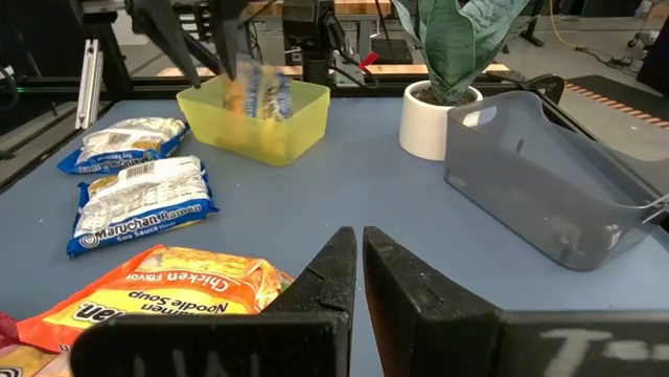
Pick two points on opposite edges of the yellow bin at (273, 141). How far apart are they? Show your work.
Real span ≈ 19.5 cm
Opposite edges: (186, 119), (325, 124)
Span in pixels = √((325 − 186)² + (124 − 119)²) = 139 px
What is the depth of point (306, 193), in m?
0.391
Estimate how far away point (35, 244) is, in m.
0.330
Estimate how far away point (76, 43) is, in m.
2.478
